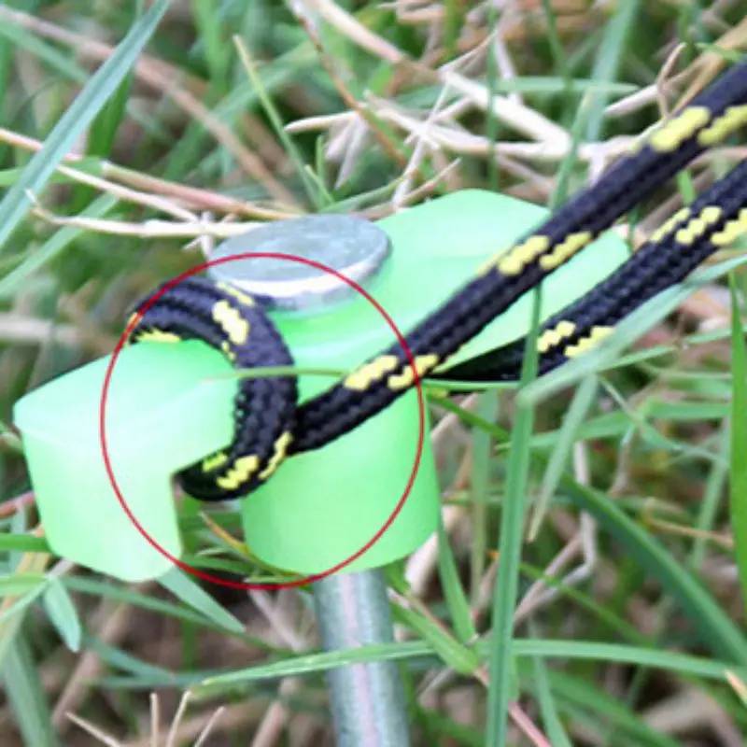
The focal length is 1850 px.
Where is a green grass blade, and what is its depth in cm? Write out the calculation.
Position in the image: (562, 449)
Edges: (528, 541), (592, 376)
Apparent size = √((592 − 528)² + (541 − 376)²) = 177 px
Physical size ≈ 1.8 cm
Distance = focal length × physical size ÷ apparent size = 1850 × 1.8 ÷ 177 = 18.8 cm
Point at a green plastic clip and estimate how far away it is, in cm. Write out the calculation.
Position in the image: (308, 484)
Edges: (47, 530), (621, 241)
Apparent size = √((621 − 47)² + (530 − 241)²) = 643 px
Physical size ≈ 6.3 cm
Distance = focal length × physical size ÷ apparent size = 1850 × 6.3 ÷ 643 = 18.1 cm
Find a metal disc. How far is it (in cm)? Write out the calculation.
Position in the image: (298, 276)
Edges: (208, 273), (389, 248)
Apparent size = √((389 − 208)² + (273 − 248)²) = 183 px
Physical size ≈ 1.8 cm
Distance = focal length × physical size ÷ apparent size = 1850 × 1.8 ÷ 183 = 18.2 cm
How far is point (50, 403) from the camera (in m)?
0.178
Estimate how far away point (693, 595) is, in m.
0.220
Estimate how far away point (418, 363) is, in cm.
17.8
